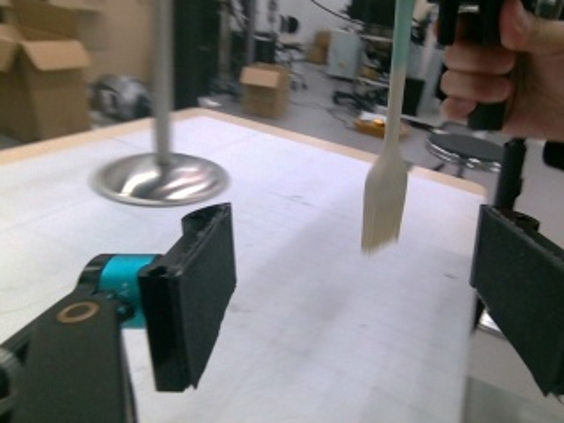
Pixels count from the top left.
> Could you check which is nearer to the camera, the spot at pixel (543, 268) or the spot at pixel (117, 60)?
The spot at pixel (543, 268).
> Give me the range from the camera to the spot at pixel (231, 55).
About 3.623 m.
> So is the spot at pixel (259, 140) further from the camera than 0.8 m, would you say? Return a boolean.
False
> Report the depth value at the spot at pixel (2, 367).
About 0.065 m.
